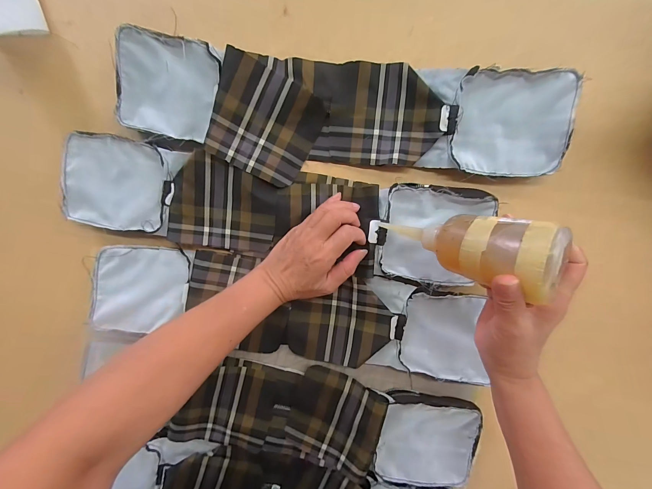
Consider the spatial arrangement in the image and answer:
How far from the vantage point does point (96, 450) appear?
0.205 meters

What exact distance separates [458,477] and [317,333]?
0.885 feet

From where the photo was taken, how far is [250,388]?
39.5 cm

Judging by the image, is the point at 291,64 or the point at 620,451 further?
the point at 620,451

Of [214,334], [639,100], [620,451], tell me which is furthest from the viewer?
[620,451]

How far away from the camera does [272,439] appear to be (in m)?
0.393

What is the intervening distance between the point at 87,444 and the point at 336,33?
0.457 metres

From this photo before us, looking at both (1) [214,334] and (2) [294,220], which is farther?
(2) [294,220]

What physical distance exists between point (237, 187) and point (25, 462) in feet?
0.947

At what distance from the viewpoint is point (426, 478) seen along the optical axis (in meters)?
0.390

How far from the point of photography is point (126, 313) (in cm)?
38.9

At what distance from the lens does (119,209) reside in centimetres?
37.4

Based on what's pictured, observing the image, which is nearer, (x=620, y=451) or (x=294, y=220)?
(x=294, y=220)

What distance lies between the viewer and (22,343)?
0.440 metres

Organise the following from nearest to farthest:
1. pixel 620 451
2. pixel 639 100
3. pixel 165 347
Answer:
1. pixel 165 347
2. pixel 639 100
3. pixel 620 451

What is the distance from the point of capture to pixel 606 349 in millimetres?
409

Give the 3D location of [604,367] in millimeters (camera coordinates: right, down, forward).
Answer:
(396, 175, 419)

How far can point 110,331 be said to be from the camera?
1.249 ft

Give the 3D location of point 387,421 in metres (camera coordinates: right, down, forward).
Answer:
(0.080, 0.230, 0.382)

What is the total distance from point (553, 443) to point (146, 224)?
0.491m

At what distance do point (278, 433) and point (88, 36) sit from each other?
56.5cm

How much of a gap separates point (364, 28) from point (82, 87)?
0.361 m

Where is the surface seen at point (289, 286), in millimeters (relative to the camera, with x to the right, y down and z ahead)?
(-43, 49, 342)
